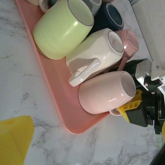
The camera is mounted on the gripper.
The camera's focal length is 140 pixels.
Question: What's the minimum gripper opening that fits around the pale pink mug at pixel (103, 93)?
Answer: roughly 7.6 cm

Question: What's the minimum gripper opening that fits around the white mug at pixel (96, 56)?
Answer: roughly 6.6 cm

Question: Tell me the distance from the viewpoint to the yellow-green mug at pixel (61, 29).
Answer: roughly 21.6 cm

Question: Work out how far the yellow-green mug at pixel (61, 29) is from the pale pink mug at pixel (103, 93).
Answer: roughly 13.3 cm

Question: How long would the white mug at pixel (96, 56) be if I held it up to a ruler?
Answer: roughly 12.3 cm

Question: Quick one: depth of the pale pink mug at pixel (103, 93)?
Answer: roughly 25.3 cm

